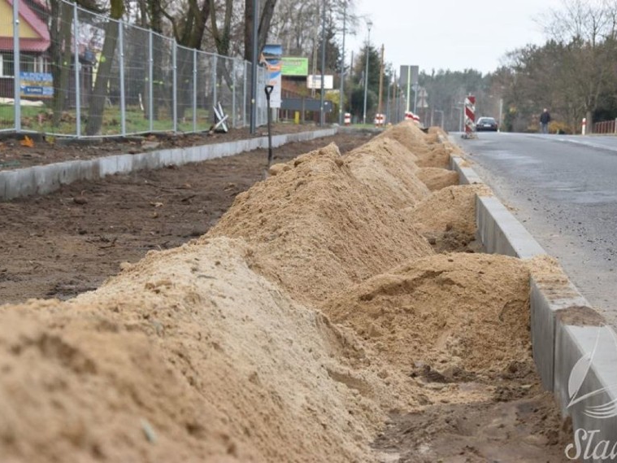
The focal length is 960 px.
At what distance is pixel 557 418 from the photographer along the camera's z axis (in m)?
3.57

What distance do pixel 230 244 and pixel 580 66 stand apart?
228 feet

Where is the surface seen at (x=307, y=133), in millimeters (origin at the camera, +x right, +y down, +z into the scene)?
(-30, -3581, 35188)

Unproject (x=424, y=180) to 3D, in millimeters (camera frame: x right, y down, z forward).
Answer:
(1653, -728, 13639)

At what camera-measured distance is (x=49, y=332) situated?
6.93 ft

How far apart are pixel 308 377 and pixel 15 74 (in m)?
12.1

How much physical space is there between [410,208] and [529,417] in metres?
5.88

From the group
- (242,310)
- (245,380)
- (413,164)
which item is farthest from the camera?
(413,164)

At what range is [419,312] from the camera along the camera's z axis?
15.9 ft

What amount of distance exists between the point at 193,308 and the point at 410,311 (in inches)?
76.1

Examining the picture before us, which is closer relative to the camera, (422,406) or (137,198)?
(422,406)

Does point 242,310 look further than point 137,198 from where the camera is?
No

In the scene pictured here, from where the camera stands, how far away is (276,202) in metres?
6.14

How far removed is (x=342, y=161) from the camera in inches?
281

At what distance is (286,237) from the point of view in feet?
18.3

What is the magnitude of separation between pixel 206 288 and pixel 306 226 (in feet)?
7.40

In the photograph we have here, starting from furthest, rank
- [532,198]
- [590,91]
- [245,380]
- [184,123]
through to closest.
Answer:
1. [590,91]
2. [184,123]
3. [532,198]
4. [245,380]

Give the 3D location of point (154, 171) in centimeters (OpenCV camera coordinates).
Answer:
(-251, -98, 1563)

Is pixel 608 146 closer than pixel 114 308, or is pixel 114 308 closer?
pixel 114 308

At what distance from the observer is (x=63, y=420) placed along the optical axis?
1.82 meters

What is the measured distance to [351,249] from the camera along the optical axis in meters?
5.96

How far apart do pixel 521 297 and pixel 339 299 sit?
93 cm

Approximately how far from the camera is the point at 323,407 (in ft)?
10.9
